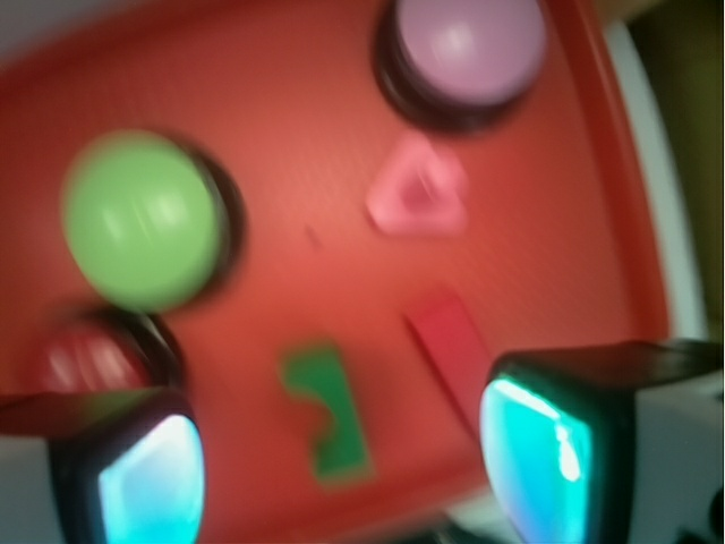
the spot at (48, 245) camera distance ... 19.4cm.
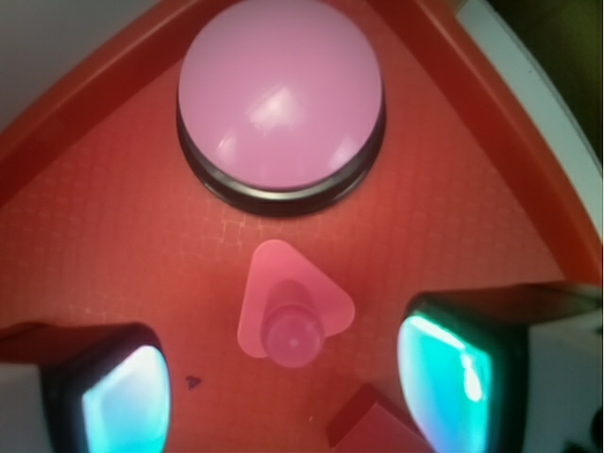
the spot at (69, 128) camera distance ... 13.3cm.
